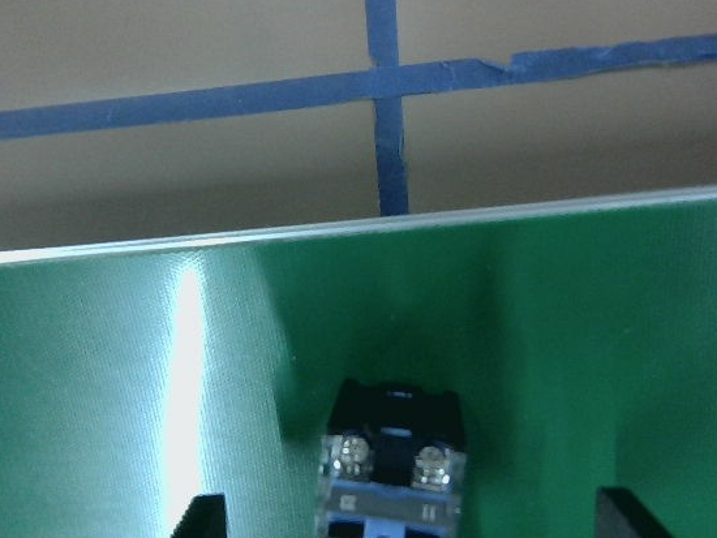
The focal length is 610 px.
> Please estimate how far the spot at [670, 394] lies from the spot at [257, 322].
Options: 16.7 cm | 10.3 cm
10.3 cm
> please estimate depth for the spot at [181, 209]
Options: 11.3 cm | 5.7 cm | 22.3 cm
22.3 cm
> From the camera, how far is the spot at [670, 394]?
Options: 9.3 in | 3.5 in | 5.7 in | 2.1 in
5.7 in
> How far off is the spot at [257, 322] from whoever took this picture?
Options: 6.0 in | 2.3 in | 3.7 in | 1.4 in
6.0 in
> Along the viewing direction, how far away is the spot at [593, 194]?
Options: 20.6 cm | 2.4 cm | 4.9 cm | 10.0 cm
20.6 cm
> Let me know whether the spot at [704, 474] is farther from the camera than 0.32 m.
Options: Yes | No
No
